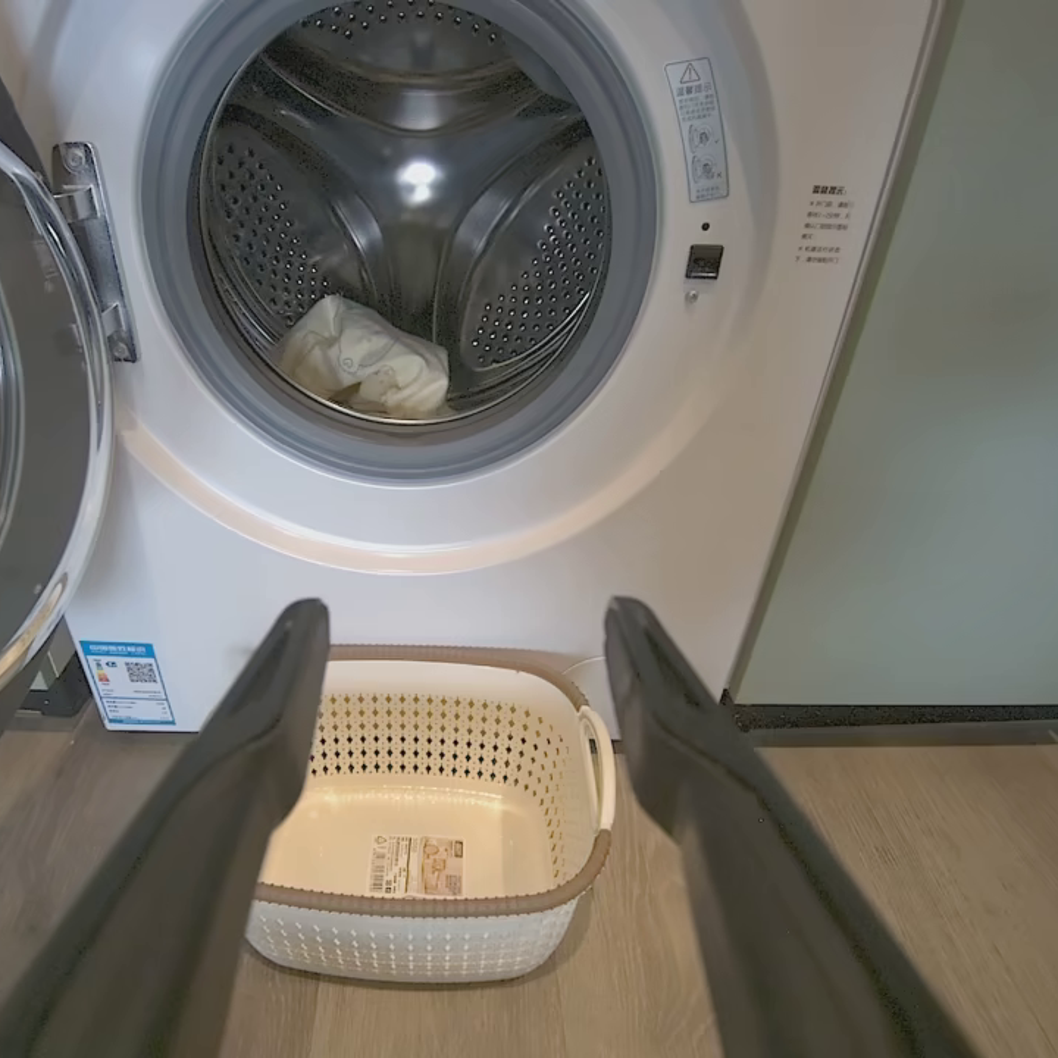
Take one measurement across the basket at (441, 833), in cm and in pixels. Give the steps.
Real size ≈ 25.4 cm
Opposite edges: (402, 981), (491, 652)
Size in the image = √((491 − 402)² + (981 − 652)²) = 341 px
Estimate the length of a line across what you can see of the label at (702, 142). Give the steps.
Real size ≈ 7.9 cm
Opposite edges: (686, 60), (713, 198)
Size in the image = √((713 − 686)² + (198 − 60)²) = 141 px
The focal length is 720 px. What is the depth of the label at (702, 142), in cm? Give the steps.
Depth = focal length × real size ÷ size in the image = 720 × 7.9 ÷ 141 = 40.3 cm
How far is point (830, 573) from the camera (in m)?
0.59
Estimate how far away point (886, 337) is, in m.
0.48
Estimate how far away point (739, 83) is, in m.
0.40
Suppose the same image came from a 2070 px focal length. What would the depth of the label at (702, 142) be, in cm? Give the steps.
Depth = focal length × real size ÷ size in the image = 2070 × 7.9 ÷ 141 = 116.0 cm
